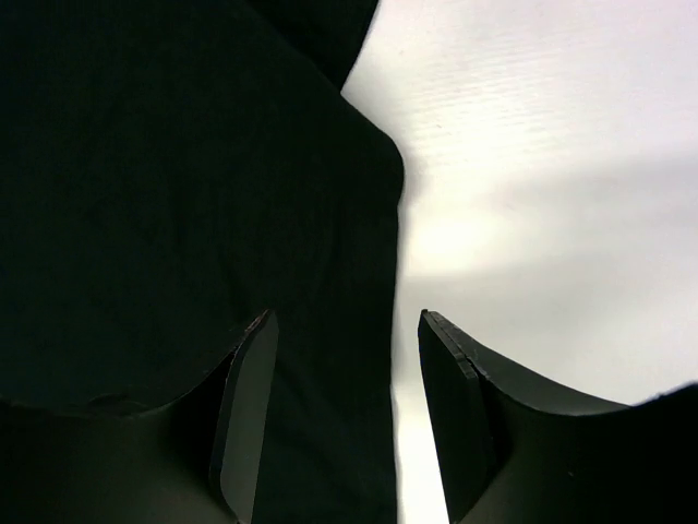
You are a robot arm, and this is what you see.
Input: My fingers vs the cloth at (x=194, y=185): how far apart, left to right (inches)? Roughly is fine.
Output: Left 3 inches.
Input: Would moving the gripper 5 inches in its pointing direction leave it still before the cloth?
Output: No.
